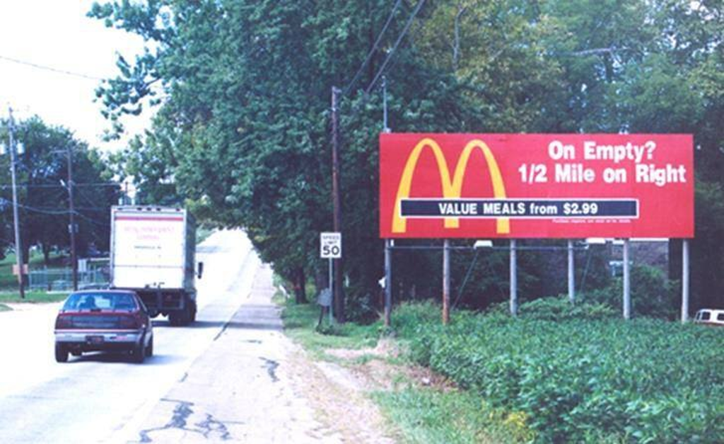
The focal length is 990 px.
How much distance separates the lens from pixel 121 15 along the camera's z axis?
44.4 m

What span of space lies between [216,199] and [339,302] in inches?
289

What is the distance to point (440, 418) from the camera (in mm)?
13336

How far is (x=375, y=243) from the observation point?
36281 millimetres

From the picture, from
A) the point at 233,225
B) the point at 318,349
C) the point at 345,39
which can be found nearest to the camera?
the point at 318,349

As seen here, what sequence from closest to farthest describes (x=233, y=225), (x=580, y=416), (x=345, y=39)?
(x=580, y=416) → (x=345, y=39) → (x=233, y=225)

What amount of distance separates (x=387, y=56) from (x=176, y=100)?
402 inches

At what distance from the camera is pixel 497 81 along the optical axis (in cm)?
4444

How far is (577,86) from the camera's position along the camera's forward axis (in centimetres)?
5209

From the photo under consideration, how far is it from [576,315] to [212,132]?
52.2ft

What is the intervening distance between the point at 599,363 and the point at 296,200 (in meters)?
22.6

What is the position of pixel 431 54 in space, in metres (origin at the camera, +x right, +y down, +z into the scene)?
(2.93, -7.05, 41.66)

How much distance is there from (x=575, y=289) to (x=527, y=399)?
2900cm

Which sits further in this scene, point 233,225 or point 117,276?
point 233,225

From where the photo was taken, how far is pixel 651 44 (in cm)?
5188

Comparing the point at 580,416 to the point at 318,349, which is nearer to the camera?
the point at 580,416

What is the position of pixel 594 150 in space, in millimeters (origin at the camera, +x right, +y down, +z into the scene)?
(6601, -2030, 28156)

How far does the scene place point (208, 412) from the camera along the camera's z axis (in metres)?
14.6

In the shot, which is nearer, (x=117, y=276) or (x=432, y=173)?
(x=432, y=173)

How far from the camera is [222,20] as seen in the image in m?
36.6

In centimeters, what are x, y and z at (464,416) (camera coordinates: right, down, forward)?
(138, 262, 1341)

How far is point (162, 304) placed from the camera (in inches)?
1394

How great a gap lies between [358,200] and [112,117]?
593 inches
